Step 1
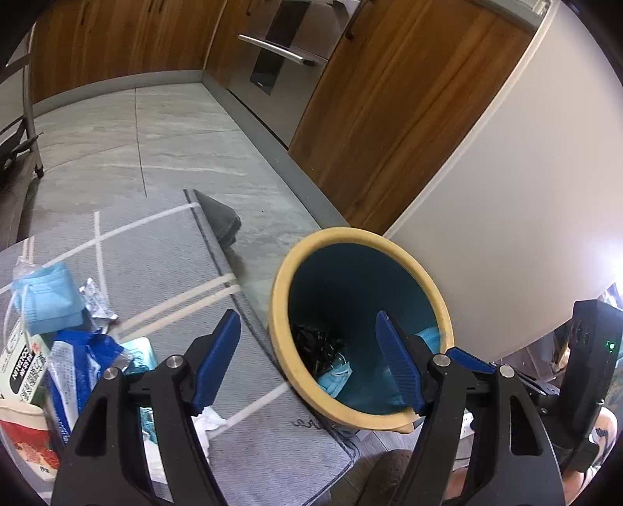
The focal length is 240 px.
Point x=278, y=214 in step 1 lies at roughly 683 mm from the camera.
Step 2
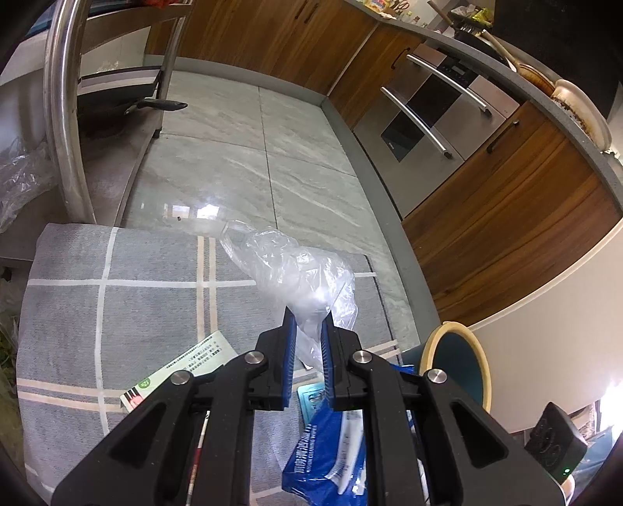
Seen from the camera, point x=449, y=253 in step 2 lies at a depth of 635 mm.
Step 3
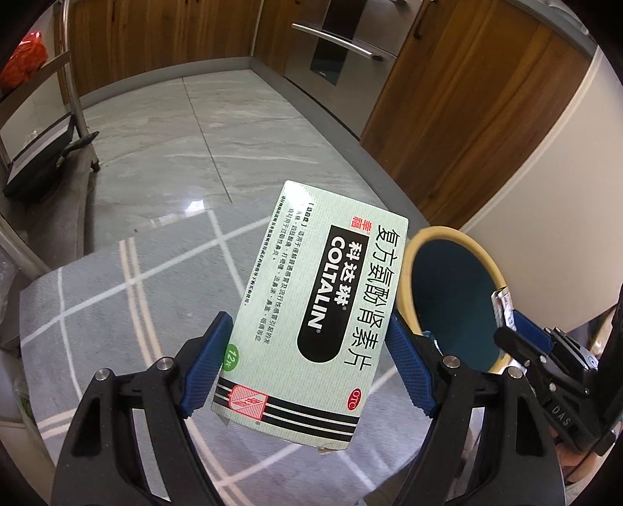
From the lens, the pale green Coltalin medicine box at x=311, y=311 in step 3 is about 107 mm away.
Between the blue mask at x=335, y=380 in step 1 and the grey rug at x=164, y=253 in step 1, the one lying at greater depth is the blue mask.
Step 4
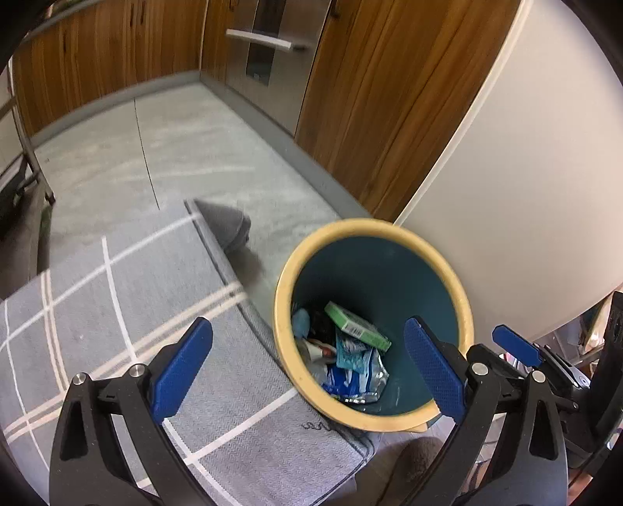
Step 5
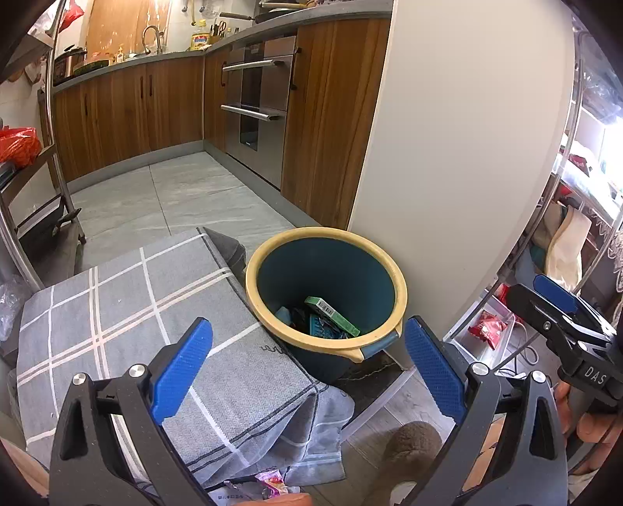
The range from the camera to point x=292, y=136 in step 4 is 688 mm.
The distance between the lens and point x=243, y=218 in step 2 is 630 mm.
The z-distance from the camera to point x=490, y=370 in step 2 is 383 mm.
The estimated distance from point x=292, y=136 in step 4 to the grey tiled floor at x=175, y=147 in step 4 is 439 mm.
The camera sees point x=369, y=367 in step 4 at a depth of 379 mm.
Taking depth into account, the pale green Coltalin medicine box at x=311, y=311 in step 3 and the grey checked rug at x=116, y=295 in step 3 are 251 mm apart.
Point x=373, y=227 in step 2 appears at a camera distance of 897 mm.
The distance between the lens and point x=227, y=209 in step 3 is 307 mm.
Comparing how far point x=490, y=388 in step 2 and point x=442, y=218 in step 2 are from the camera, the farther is point x=442, y=218 in step 2.
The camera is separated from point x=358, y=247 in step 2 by 792 mm.
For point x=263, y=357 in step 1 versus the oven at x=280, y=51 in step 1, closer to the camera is point x=263, y=357 in step 1.
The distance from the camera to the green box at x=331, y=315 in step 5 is 483 mm.
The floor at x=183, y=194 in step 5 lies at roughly 1058 mm from the camera.
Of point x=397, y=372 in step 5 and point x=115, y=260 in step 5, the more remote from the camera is point x=397, y=372 in step 5.
